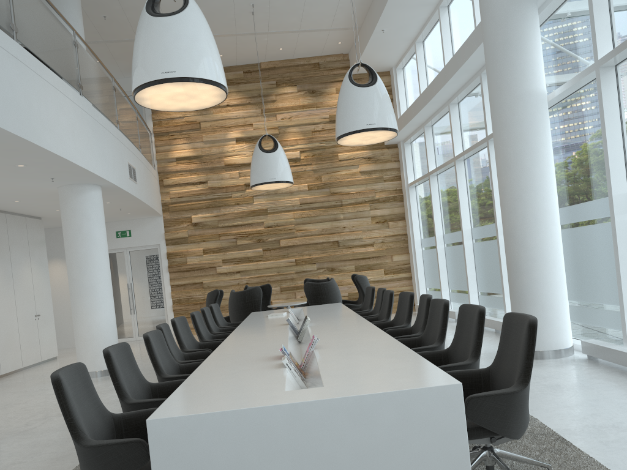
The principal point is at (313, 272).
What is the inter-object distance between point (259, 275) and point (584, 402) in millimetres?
10022

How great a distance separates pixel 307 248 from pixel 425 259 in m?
2.98

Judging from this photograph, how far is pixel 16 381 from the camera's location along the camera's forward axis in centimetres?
914

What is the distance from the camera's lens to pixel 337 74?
1376 cm

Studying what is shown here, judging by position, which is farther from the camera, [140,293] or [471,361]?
[140,293]

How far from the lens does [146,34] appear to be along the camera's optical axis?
4768 millimetres

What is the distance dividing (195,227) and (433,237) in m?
5.93

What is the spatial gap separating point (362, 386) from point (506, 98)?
16.4 ft

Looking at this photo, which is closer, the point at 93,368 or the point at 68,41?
the point at 68,41

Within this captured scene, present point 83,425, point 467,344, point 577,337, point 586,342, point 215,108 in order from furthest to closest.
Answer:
point 215,108, point 577,337, point 586,342, point 467,344, point 83,425

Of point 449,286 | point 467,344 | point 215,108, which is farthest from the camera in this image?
point 215,108

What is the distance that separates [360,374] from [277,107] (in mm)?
11782

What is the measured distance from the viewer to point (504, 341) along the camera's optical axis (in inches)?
128

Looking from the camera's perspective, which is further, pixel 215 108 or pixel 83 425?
pixel 215 108

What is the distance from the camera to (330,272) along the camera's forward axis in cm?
1385

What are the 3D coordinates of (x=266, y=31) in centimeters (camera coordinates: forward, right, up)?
(1204, -104, 535)

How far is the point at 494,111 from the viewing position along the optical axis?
6630 millimetres

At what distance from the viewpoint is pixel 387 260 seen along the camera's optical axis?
45.4ft

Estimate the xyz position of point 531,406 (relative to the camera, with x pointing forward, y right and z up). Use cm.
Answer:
(461, 185, -113)

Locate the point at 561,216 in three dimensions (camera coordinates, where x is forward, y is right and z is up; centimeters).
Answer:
(710, 325, 74)

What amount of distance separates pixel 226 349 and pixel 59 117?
166 inches

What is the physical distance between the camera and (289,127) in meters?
13.8

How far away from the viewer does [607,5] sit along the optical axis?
5.64 meters
